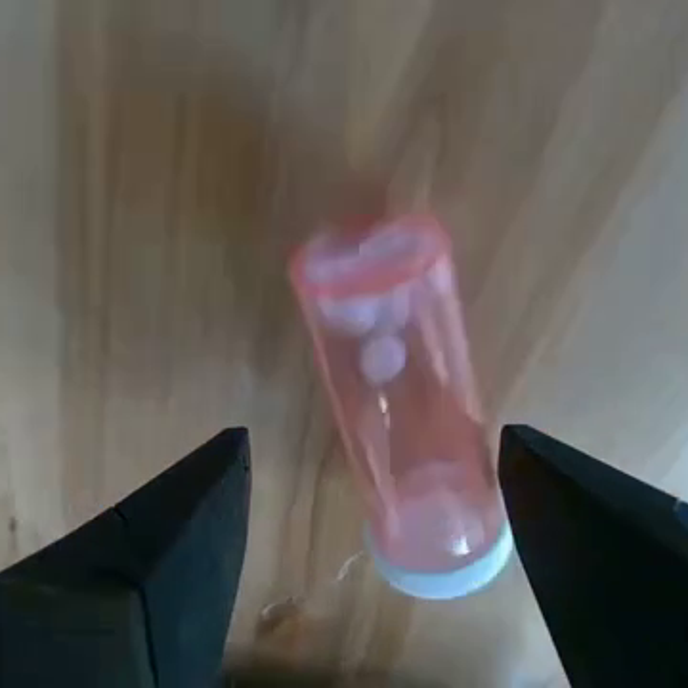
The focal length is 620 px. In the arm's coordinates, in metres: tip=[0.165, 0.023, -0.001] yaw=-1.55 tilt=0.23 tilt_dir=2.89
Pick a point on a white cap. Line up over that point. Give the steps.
White cap: at (448, 583)
Going straight down, the gripper lands at: (385, 434)
Error right in the picture ≈ 0.012 m
Error up in the picture ≈ -0.026 m
Picture right, in the arm's axes = (cos(yaw), sin(yaw)) = (cos(-1.55), sin(-1.55)) = (0.021, -1.000)
Picture up, in the arm's axes = (-sin(yaw), cos(yaw)) = (1.000, 0.021)
Move = error right × picture right + error up × picture up = 0.012 × (0.021, -1.000) + (-0.026) × (1.000, 0.021) = (-0.026, -0.013) m
Goal = tip + move = (0.165, 0.023) + (-0.026, -0.013) = (0.139, 0.010) m
Length of the move = √((-0.026)² + (-0.013)²) = 0.029 m
Lined up before moving (within 0.02 m)? 0.029 ≥ 0.02, so no
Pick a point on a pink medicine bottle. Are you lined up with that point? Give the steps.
Pink medicine bottle: at (375, 285)
Going straight down, the gripper lands at: (385, 434)
Error right in the picture ≈ -0.003 m
Error up in the picture ≈ 0.030 m
Picture right, in the arm's axes = (cos(yaw), sin(yaw)) = (cos(-1.55), sin(-1.55)) = (0.021, -1.000)
Picture up, in the arm's axes = (-sin(yaw), cos(yaw)) = (1.000, 0.021)
Move = error right × picture right + error up × picture up = -0.003 × (0.021, -1.000) + 0.030 × (1.000, 0.021) = (0.030, 0.004) m
Goal = tip + move = (0.165, 0.023) + (0.030, 0.004) = (0.195, 0.027) m
Length of the move = √(0.030² + 0.004²) = 0.030 m
Lined up (within 0.02 m)? 0.030 ≥ 0.02, so no
